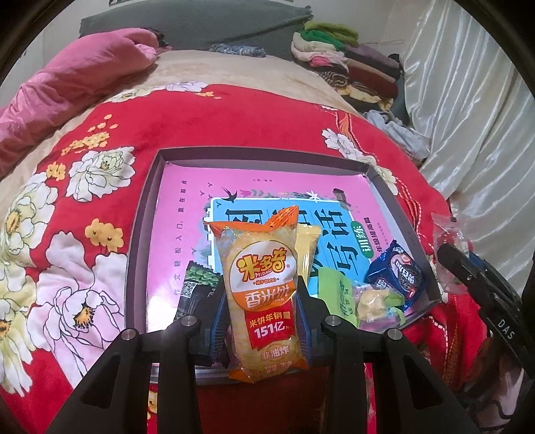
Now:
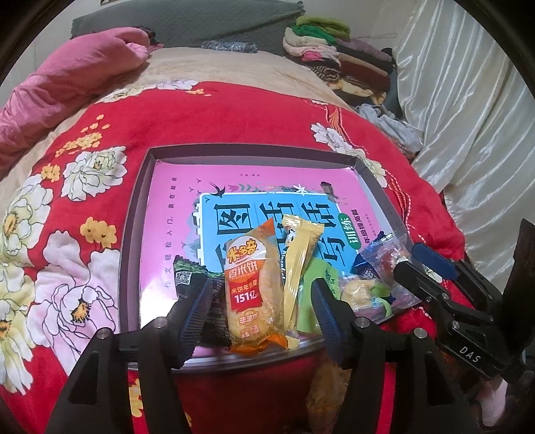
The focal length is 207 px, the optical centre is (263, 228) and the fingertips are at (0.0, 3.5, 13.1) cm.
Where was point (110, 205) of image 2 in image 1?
[117, 207]
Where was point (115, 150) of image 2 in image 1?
[123, 150]
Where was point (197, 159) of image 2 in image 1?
[208, 162]
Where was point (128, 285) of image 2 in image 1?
[136, 291]
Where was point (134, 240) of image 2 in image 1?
[142, 244]
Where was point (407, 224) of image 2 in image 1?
[417, 233]
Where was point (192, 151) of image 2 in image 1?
[203, 153]
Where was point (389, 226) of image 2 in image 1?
[401, 234]
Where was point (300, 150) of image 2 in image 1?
[312, 156]
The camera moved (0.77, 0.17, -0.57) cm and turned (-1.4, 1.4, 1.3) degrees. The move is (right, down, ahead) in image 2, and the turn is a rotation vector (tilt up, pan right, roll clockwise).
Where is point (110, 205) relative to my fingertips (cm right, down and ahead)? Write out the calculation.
Same point in image 1: (117, 207)
Lens distortion: too large to triangulate
Depth ~ 16.9 cm
Right of the camera ~ -15.8 cm
Down from the camera ~ -2.4 cm
From the fingertips = (right, down, depth) - fingertips = (-15.8, -2.4, 16.9) - (0.0, 3.5, 13.1) = (-15.8, -5.9, 3.8) cm
Is that point where the fingertips would close? no
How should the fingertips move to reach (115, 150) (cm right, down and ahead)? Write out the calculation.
Same point in image 1: (123, 150)
Lens distortion: too large to triangulate
Depth ~ 20.9 cm
Right of the camera ~ -19.7 cm
Down from the camera ~ -10.5 cm
From the fingertips = (right, down, depth) - fingertips = (-19.7, -10.5, 20.9) - (0.0, 3.5, 13.1) = (-19.7, -14.0, 7.8) cm
Is that point where the fingertips would close? no
